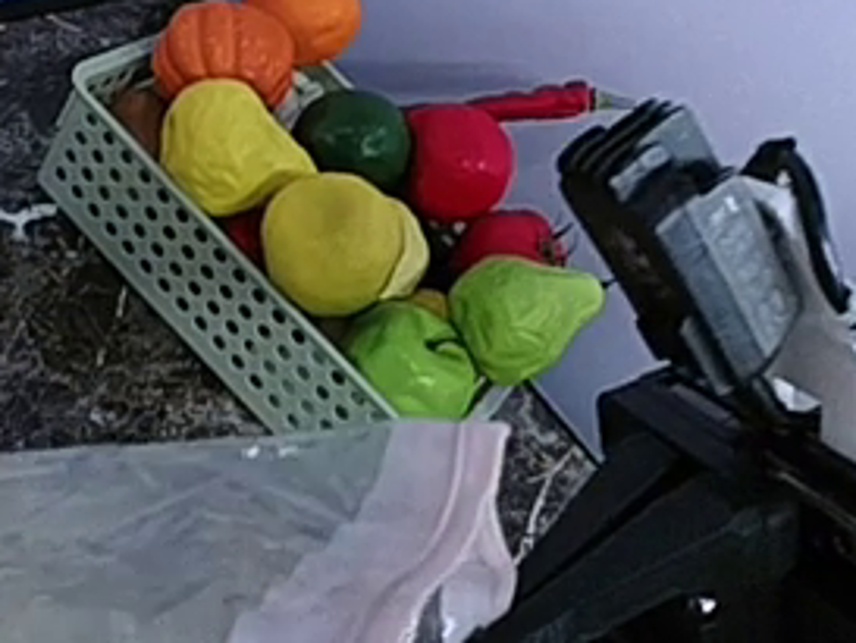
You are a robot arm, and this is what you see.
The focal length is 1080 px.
Q: How wide does the lemon at (224,148) measure?
[a] 6.1 cm
[b] 3.9 cm
[c] 9.6 cm
A: a
Q: What's the distance between the basket at (177,258) and the lemon at (224,148)?
[a] 7.0 cm
[b] 11.9 cm
A: a
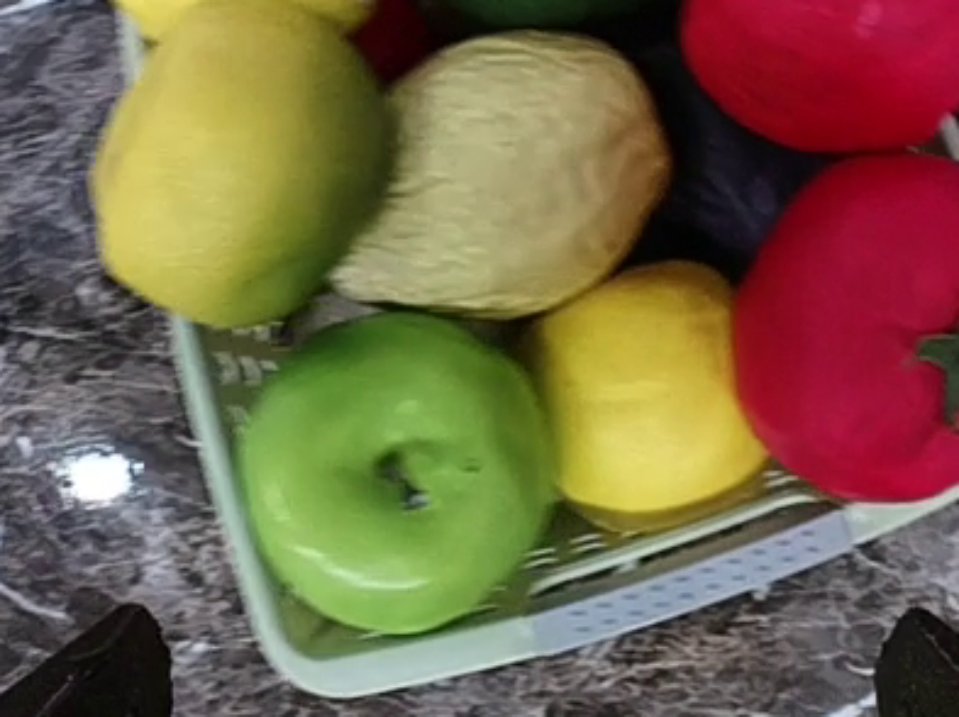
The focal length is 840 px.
Q: How wide does the apple measure?
[a] 3.9 cm
[b] 6.9 cm
[c] 21.6 cm
[d] 12.2 cm
A: b
Q: What's the distance between the red tomato at (899,249) and the apple at (394,462)?
[a] 3.0 cm
[b] 4.7 cm
[c] 7.3 cm
[d] 11.2 cm
A: d
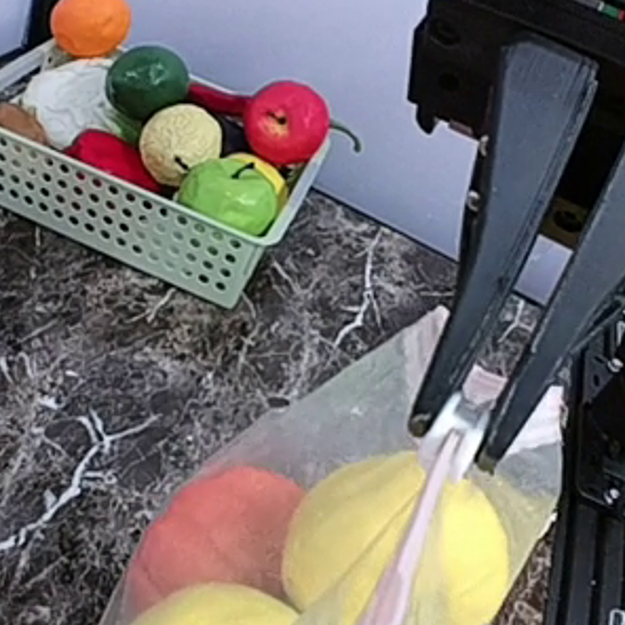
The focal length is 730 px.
Q: How wide does the red apple at (288,115) measure?
[a] 7.2 cm
[b] 4.8 cm
[c] 2.1 cm
[d] 3.2 cm
A: a
